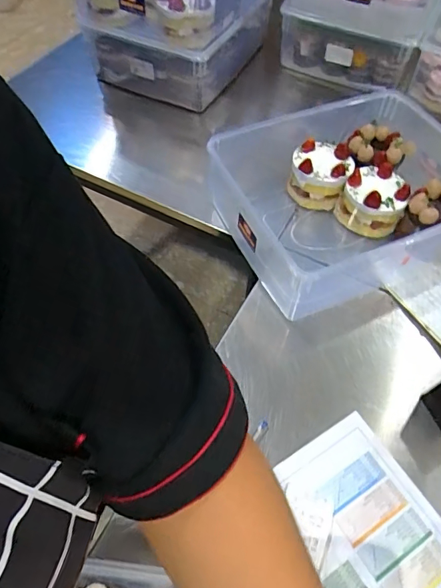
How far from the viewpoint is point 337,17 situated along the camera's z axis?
0.864 metres

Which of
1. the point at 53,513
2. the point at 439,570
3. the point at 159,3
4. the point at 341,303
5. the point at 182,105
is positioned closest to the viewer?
the point at 53,513

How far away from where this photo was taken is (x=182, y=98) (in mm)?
896

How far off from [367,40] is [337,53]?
0.075 metres

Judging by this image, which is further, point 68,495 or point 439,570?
point 439,570

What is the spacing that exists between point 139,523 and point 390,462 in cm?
37.2

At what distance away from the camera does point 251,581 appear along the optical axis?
0.270m

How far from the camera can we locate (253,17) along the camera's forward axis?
95.9 centimetres

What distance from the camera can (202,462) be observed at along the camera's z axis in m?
0.276

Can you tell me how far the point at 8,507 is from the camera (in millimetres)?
196

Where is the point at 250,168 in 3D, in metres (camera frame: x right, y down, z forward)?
(0.054, -0.221, 0.798)

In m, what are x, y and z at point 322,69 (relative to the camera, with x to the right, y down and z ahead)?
(0.223, -0.490, 0.979)

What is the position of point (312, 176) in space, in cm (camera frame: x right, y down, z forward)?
(14.6, -18.6, 71.6)

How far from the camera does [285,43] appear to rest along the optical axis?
98.6cm

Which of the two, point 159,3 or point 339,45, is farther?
point 339,45

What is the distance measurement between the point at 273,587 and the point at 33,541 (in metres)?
0.142

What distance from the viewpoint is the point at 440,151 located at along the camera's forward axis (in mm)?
789

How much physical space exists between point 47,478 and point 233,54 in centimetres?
95.2

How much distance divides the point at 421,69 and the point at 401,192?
0.436 meters

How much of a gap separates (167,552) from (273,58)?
103.6 cm

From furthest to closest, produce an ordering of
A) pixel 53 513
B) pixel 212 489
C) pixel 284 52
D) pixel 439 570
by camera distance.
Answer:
1. pixel 284 52
2. pixel 439 570
3. pixel 212 489
4. pixel 53 513

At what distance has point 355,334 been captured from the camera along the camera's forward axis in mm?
651

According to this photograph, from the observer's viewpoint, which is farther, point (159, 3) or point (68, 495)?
point (159, 3)
